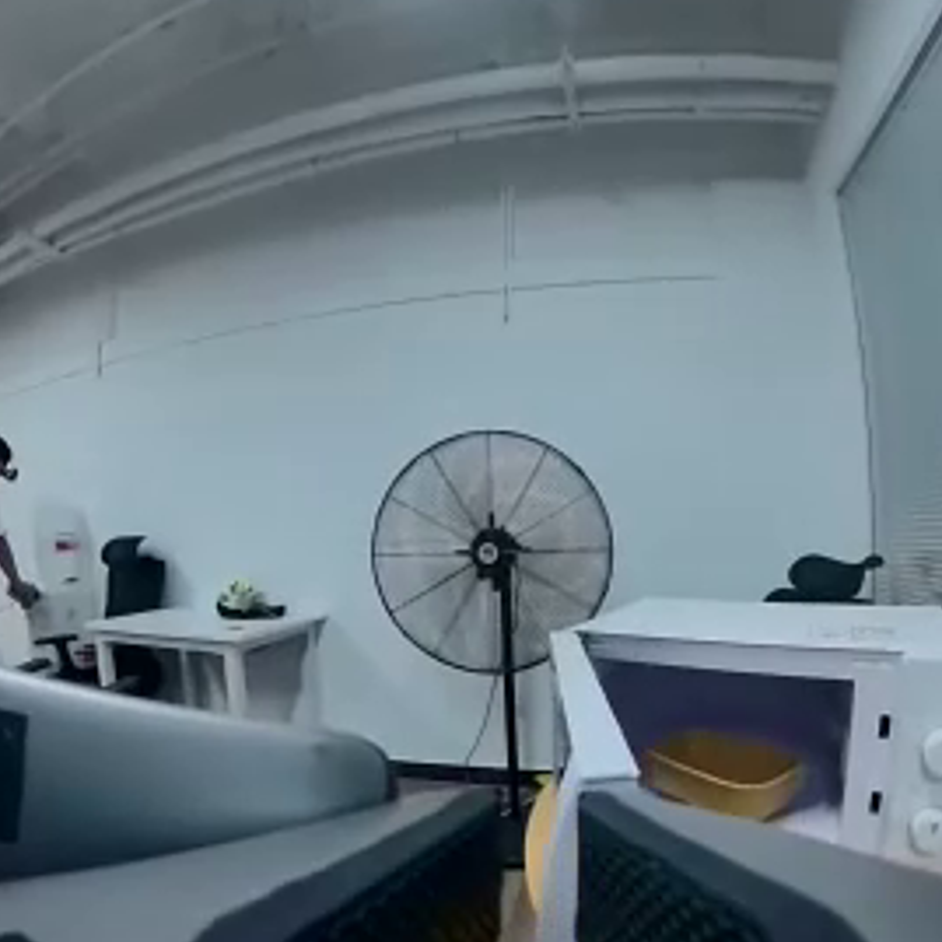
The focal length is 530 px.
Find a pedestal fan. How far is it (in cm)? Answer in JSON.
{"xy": [492, 541], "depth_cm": 166.9}
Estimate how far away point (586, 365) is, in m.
2.044
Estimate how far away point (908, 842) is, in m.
0.378
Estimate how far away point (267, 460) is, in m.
2.243
